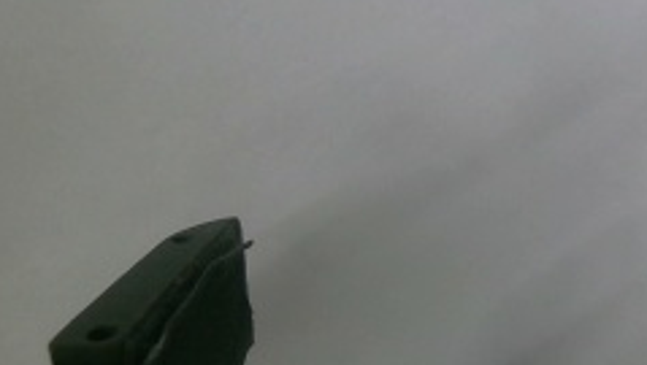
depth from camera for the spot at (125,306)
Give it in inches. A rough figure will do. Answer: 3 inches
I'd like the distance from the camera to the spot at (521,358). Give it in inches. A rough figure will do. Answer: 6 inches
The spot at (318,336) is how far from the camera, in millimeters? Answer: 138 millimeters
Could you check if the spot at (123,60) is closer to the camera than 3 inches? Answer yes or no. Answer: no
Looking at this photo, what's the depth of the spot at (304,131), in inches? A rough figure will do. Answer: 5 inches
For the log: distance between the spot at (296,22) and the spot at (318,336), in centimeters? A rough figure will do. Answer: 7 centimeters
